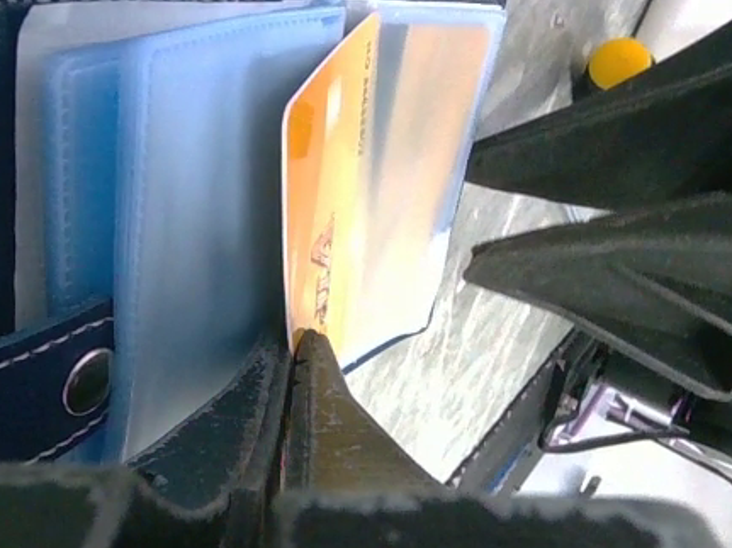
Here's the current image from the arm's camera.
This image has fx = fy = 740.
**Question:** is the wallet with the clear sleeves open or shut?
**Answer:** it's open

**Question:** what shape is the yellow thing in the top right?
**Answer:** it looks round.

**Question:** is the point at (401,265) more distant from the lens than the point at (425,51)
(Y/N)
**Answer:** Y

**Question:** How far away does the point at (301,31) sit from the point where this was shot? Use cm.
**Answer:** Approx. 12.4 cm

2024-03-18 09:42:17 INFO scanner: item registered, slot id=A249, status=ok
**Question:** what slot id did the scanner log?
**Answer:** A249

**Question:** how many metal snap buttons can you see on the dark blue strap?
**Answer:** just one

